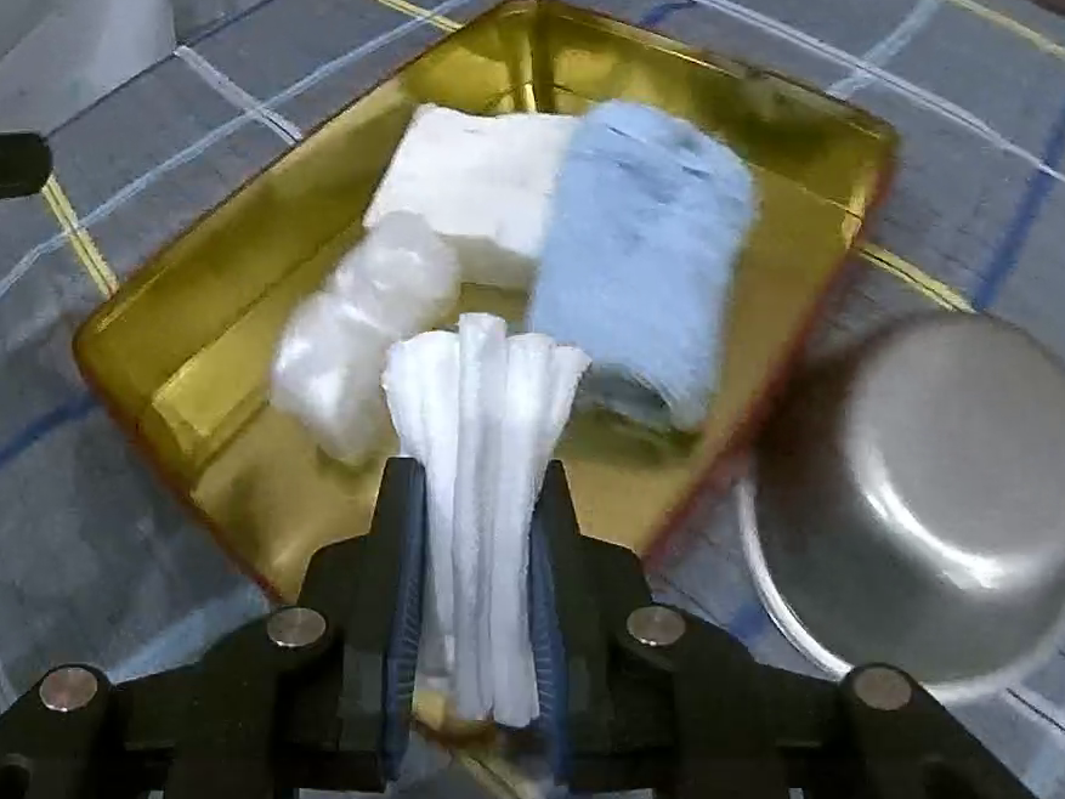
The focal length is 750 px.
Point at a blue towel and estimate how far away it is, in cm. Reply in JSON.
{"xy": [655, 204], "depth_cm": 24.0}
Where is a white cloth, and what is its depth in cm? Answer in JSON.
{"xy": [479, 401], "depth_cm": 11.6}
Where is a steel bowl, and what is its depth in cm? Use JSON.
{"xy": [917, 499], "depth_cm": 15.6}
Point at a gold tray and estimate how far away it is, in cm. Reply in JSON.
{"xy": [175, 351], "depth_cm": 25.2}
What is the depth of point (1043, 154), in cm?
27.1
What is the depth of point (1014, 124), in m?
0.285
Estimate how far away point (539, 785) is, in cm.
15.9
